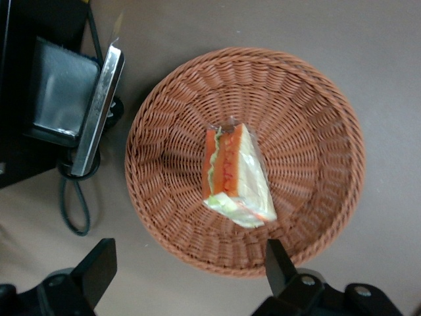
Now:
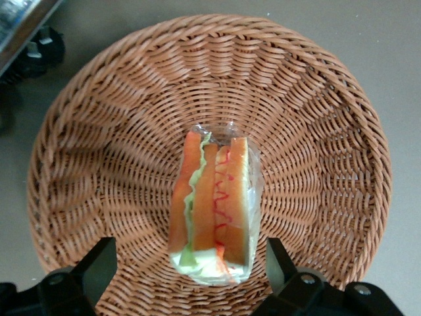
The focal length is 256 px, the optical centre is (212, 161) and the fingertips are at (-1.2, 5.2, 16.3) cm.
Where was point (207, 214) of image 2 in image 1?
[220, 176]
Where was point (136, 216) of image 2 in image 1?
[193, 193]
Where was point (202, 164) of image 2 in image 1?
[216, 149]
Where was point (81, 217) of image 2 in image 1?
[161, 200]
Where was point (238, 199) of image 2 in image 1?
[236, 164]
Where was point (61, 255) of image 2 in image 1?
[156, 223]
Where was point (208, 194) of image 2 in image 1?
[221, 166]
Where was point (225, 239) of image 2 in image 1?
[229, 186]
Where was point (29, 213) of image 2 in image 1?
[133, 203]
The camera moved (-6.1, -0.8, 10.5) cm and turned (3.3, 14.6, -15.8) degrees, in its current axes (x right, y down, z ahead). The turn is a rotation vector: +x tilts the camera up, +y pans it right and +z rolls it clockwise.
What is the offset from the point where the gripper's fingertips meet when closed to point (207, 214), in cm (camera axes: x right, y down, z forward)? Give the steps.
Match in image 1: (220, 176)
Lens distortion: small
With the camera's turn undone = (220, 176) rotated by (-3.3, -14.6, 15.8) degrees = (148, 184)
Disparity in x = 148 − 207 = -59 px
Pixels from centre = 148 − 212 = -64 px
Depth = (focal length × move right − pixels from centre × move ahead) / disparity = (256 × (-6.1) − (-64) × 10.5) / (-59) = (-1561.6 − (-672)) / (-59) = -889.6 / (-59) = 15.1 cm
Right of the camera = (x − centre x) × depth / focal length = (207 − 212) × 15.1 / 256 = -0.3 cm
Down from the camera = (y − centre y) × depth / focal length = (214 − 161) × 15.1 / 256 = 3.1 cm
Offset = (right, down, depth) − fingertips = (-0.3, 3.1, 15.1) − (-1.2, 5.2, 16.3) = (0.9, -2.1, -1.2) cm
If I closed now, would that point be between the fingertips? no
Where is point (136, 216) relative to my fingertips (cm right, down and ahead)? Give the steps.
Match in image 1: (193, 193)
Lens distortion: small
With the camera's turn undone = (193, 193) rotated by (-3.3, -14.6, 15.8) degrees = (114, 194)
Disparity in x = 114 − 136 = -22 px
Pixels from centre = 114 − 212 = -98 px
Depth = (focal length × move right − pixels from centre × move ahead) / disparity = (256 × (-6.1) − (-98) × 10.5) / (-22) = (-1561.6 − (-1029)) / (-22) = -532.6 / (-22) = 24.2 cm
Right of the camera = (x − centre x) × depth / focal length = (136 − 212) × 24.2 / 256 = -7.2 cm
Down from the camera = (y − centre y) × depth / focal length = (216 − 161) × 24.2 / 256 = 5.2 cm
Offset = (right, down, depth) − fingertips = (-7.2, 5.2, 24.2) − (-1.2, 5.2, 16.3) = (-6.0, 0.0, 7.9) cm
If I closed now, would that point be between the fingertips? no
